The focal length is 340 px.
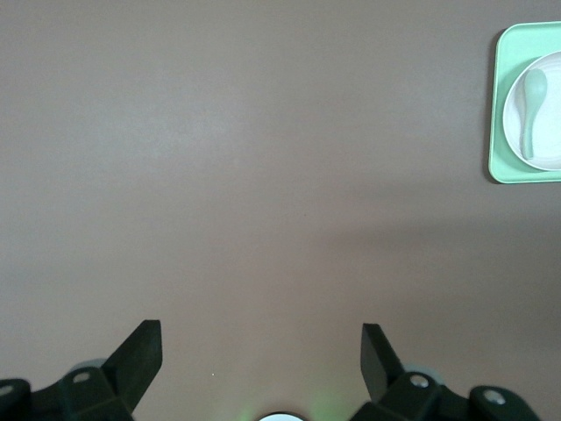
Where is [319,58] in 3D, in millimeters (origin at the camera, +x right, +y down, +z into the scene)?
(63, -270, 587)

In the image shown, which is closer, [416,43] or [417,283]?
[416,43]

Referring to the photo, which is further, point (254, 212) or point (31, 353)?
point (31, 353)

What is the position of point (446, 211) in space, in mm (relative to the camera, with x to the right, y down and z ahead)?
(303, -5, 627)

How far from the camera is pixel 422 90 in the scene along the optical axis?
593 millimetres

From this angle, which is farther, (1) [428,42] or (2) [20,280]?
(2) [20,280]

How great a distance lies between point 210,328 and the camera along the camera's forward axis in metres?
0.670

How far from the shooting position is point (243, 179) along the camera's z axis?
2.041 ft

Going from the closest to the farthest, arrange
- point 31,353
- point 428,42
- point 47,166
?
point 428,42 < point 47,166 < point 31,353

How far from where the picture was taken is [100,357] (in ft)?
2.248

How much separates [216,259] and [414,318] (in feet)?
1.318

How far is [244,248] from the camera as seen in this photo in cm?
64.2

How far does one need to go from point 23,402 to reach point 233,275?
559mm

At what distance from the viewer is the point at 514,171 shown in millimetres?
607

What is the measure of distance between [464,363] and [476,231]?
270 mm

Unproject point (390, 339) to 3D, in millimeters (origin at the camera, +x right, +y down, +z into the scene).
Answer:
(212, 248, 668)

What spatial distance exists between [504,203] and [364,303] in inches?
12.60

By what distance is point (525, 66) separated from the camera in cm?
57.9

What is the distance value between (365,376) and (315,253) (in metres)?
0.502

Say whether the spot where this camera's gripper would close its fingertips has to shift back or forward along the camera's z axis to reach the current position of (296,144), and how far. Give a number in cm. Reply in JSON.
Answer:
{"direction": "forward", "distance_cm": 44.7}

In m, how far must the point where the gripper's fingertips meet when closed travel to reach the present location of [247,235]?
0.478

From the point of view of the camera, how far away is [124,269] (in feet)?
2.144

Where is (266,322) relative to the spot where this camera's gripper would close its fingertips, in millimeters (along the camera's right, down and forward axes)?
(-23, 150, 502)

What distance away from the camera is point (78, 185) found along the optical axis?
2.062 ft

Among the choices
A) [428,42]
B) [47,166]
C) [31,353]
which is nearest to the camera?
[428,42]

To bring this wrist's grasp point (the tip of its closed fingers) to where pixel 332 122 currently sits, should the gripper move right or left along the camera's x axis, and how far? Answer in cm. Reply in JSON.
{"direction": "right", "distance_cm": 9.8}

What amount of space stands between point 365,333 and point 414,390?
45mm
